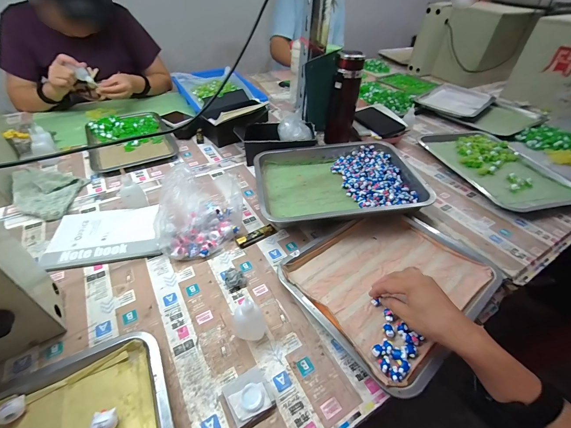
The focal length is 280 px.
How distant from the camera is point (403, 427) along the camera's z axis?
2.842 feet

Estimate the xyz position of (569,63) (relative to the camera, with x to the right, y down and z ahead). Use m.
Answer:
(0.814, -0.433, 0.792)

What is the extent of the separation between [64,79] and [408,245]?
0.998 meters

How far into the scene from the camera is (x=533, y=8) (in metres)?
0.911

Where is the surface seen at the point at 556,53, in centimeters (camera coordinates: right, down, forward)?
(79.2, -46.9, 80.8)

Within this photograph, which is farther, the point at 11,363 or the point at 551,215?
the point at 551,215

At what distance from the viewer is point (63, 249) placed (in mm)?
487

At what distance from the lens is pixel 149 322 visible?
0.402 metres

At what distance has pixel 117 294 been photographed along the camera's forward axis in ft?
1.433

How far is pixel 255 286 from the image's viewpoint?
460 millimetres

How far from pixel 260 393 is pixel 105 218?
44.7cm

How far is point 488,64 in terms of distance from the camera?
99.9 centimetres

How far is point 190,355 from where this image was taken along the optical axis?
37.4 centimetres

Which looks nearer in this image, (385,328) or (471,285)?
(385,328)

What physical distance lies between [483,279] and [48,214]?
0.802 meters

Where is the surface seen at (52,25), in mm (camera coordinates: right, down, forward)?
(-668, -542, 785)

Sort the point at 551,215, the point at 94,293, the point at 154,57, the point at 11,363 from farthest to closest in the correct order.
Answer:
the point at 154,57
the point at 551,215
the point at 94,293
the point at 11,363

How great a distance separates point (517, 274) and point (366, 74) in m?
1.023

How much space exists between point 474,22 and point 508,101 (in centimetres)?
30.1

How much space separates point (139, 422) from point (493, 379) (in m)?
0.403

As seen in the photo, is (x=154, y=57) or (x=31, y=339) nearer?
(x=31, y=339)

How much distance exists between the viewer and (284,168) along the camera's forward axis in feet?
2.282

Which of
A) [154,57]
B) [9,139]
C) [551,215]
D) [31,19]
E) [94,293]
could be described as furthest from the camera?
[154,57]
